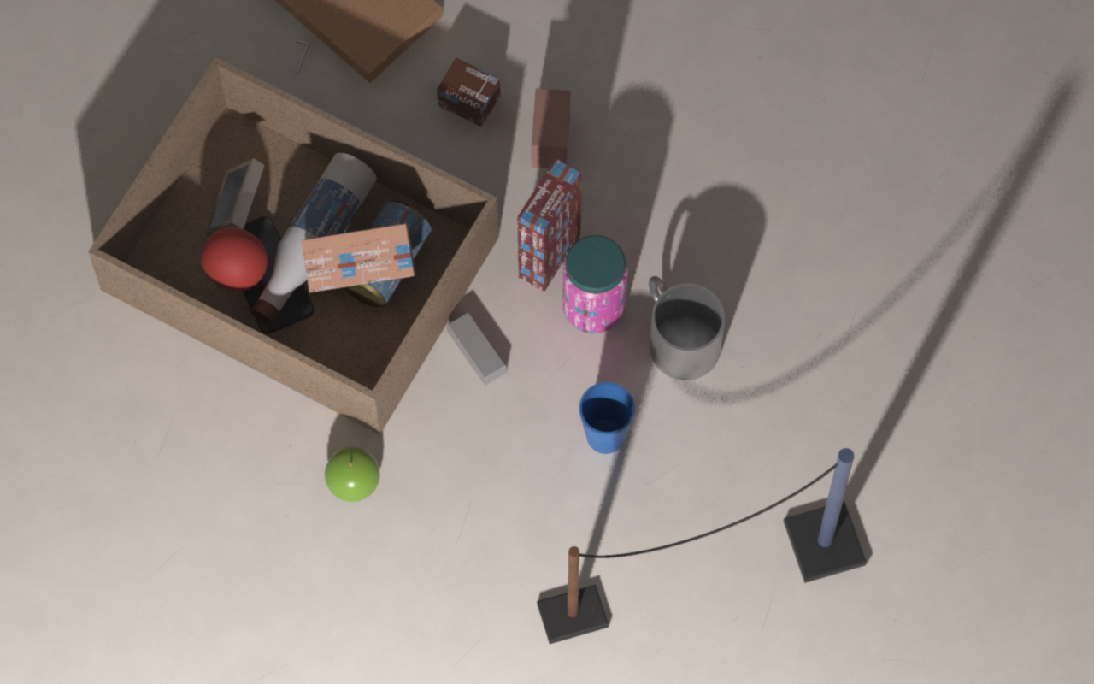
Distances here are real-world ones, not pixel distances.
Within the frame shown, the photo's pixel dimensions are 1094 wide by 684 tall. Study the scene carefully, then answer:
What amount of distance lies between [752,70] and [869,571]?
0.68 m

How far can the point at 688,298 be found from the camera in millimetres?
3975

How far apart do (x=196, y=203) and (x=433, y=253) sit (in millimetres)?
307

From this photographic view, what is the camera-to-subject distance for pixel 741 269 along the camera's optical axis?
159.54 inches

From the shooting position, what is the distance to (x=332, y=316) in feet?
13.21

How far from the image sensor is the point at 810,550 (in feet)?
12.79

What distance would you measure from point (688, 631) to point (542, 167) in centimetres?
63.3

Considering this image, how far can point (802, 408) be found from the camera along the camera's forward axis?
398.3 centimetres

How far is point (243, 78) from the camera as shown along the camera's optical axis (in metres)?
4.02

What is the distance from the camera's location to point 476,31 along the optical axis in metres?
4.18

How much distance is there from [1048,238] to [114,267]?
115.9cm

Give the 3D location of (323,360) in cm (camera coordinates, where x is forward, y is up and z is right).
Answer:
(400.4, -2.3, -27.5)

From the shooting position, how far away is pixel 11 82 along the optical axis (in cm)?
415.0

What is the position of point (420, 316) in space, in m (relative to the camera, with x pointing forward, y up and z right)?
(3.899, 0.030, -0.152)

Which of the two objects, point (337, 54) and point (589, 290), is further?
point (337, 54)

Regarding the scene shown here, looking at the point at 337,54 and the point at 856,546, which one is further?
the point at 337,54
